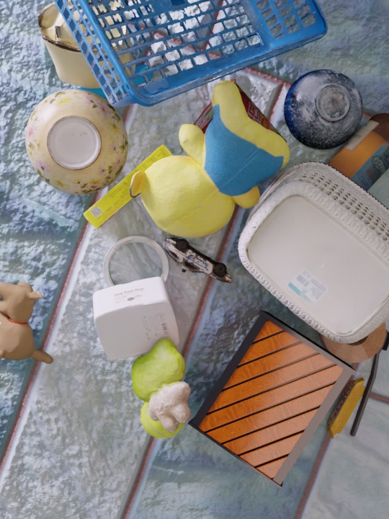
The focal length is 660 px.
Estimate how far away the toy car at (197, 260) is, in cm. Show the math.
Edges: (163, 240), (231, 282)
Real span ≈ 11.3 cm
Apparent span = √((231 - 163)² + (282 - 240)²) = 80 px
Distance from the camera = focal length · real span / apparent span = 660 · 11.3 / 80 = 93.2 cm
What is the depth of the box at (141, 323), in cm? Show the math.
Edges: (95, 328), (172, 308)
Real span ≈ 11.1 cm
Apparent span = √((172 - 95)² + (328 - 308)²) = 80 px
Distance from the camera = focal length · real span / apparent span = 660 · 11.1 / 80 = 91.6 cm
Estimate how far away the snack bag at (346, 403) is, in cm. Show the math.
Edges: (362, 377), (331, 437)
Real span ≈ 9.9 cm
Apparent span = √((362 - 331)² + (437 - 377)²) = 68 px
Distance from the camera = focal length · real span / apparent span = 660 · 9.9 / 68 = 96.1 cm
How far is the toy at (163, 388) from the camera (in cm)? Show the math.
Edges: (155, 343), (171, 437)
Real span ≈ 12.7 cm
Apparent span = √((171 - 155)² + (437 - 343)²) = 95 px
Distance from the camera = focal length · real span / apparent span = 660 · 12.7 / 95 = 88.2 cm
